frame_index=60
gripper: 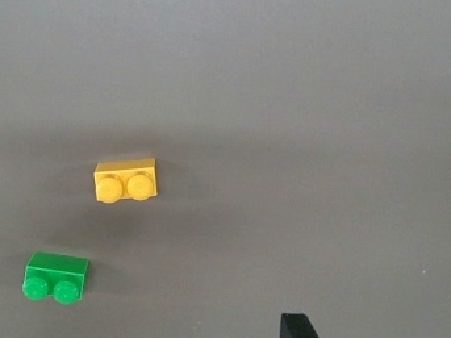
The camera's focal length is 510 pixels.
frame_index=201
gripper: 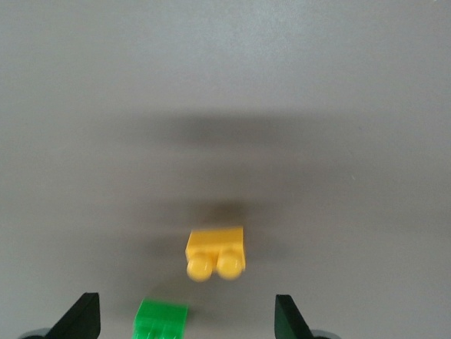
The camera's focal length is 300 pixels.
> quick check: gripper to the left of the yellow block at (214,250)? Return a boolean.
true
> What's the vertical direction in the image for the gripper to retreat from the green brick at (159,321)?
up
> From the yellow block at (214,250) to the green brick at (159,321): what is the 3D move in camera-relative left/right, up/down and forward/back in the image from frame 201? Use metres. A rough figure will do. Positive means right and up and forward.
-0.07, -0.10, 0.05
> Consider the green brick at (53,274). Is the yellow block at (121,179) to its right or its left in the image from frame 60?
right
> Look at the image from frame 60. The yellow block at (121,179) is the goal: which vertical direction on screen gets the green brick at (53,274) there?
up
